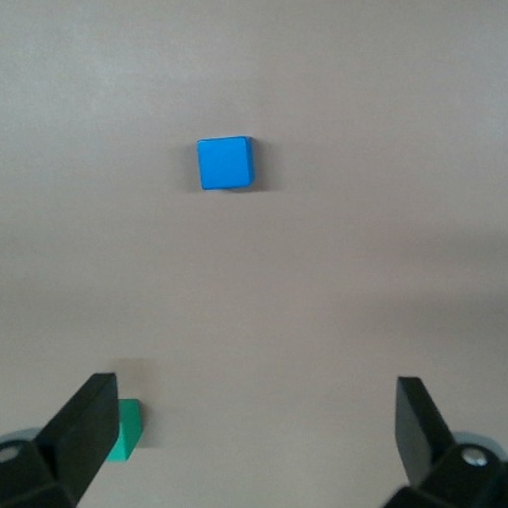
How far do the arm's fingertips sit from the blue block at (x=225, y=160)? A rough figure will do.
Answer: Approximately 13 in
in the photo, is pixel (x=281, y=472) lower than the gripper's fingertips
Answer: Yes
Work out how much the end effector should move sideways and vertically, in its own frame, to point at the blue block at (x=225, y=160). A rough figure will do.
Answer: 2 in to the left, 3 in up
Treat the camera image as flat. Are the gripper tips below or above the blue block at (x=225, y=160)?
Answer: Below
